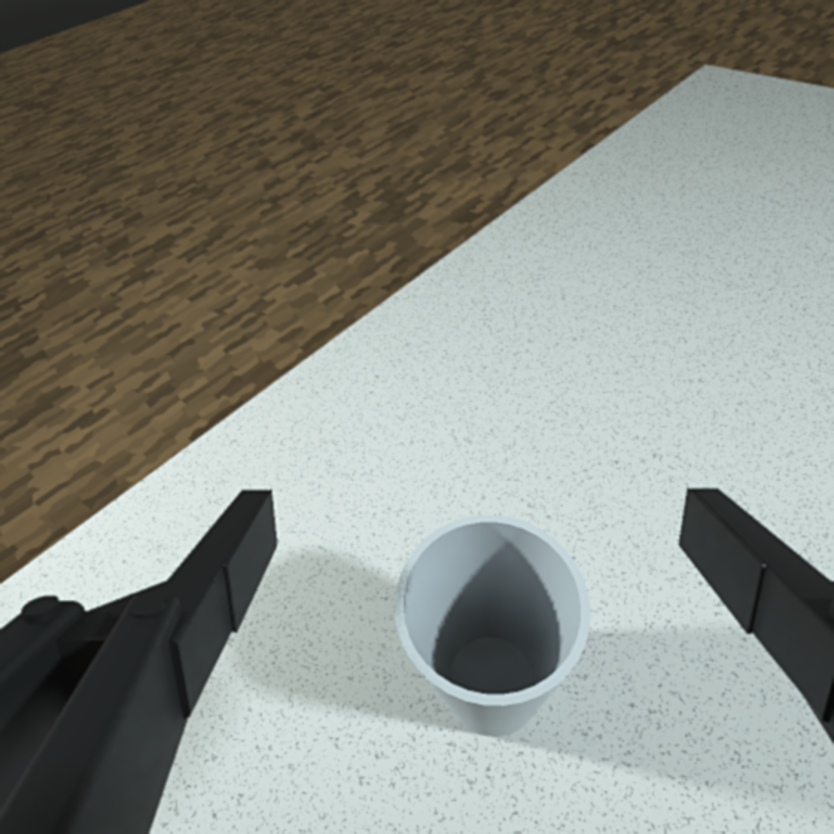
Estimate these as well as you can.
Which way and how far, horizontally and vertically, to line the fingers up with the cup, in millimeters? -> right: 20, down: 115
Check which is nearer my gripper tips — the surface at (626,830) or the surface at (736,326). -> surface at (626,830)
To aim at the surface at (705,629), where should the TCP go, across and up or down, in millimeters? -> right: 124, down: 127
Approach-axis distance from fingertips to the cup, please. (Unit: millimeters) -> 114
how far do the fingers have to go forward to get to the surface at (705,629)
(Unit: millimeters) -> 122
